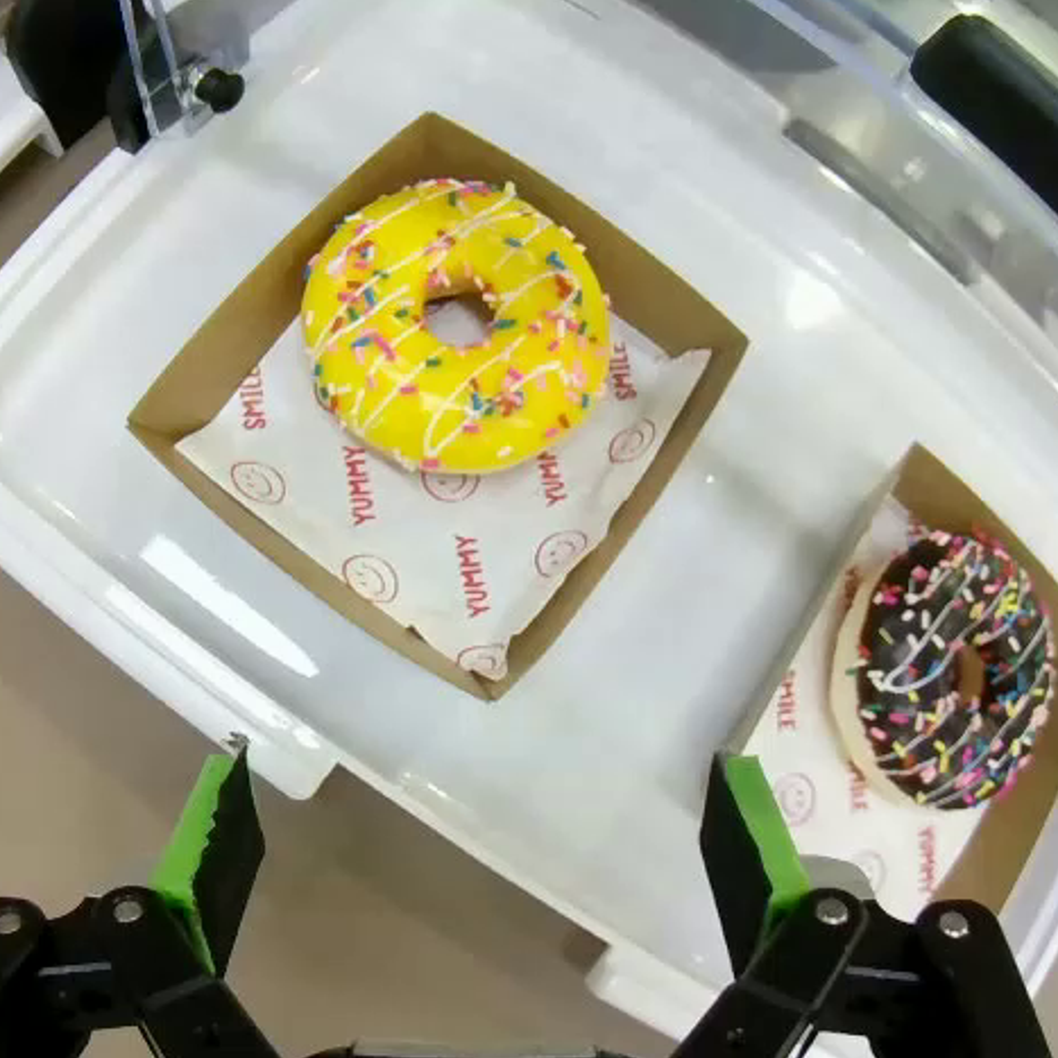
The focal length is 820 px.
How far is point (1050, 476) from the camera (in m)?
0.29
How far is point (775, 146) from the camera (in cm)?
28.0
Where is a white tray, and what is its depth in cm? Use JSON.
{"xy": [565, 780], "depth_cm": 24.0}
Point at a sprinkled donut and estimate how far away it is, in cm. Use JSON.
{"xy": [943, 683], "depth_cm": 22.1}
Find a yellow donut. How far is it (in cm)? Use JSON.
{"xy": [479, 406], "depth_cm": 22.5}
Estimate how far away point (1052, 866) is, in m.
0.24
